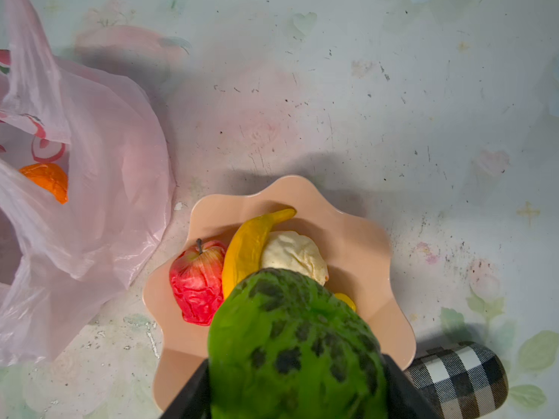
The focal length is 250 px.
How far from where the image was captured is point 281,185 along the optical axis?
0.856 feet

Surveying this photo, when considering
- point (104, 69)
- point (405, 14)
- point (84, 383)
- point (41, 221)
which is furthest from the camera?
point (104, 69)

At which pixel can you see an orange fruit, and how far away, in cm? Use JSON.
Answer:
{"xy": [47, 179], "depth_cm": 30.8}

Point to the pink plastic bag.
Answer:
[101,175]

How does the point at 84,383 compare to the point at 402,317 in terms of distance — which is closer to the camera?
the point at 402,317

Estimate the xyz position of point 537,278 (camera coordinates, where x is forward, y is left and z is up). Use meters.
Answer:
(0.268, -0.292, -0.072)

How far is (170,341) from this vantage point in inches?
10.17

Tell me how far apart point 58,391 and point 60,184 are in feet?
0.78

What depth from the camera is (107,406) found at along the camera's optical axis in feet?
0.99

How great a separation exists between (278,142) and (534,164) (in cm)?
31.1

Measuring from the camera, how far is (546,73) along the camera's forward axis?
31.0 centimetres

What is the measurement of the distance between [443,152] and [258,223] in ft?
0.81

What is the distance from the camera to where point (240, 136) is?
34.8cm

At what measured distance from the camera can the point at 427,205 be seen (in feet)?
0.98

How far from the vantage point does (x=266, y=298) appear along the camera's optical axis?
8.3 cm

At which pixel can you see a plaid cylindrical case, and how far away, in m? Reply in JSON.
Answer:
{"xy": [461, 382], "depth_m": 0.226}

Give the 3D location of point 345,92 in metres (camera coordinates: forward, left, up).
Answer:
(0.339, -0.088, 0.144)

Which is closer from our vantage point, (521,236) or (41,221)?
(41,221)

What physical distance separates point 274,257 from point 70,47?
0.45m

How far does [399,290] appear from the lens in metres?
0.28

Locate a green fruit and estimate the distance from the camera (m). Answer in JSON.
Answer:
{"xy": [297, 351], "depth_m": 0.069}

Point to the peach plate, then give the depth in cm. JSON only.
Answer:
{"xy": [356, 238], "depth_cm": 25.3}
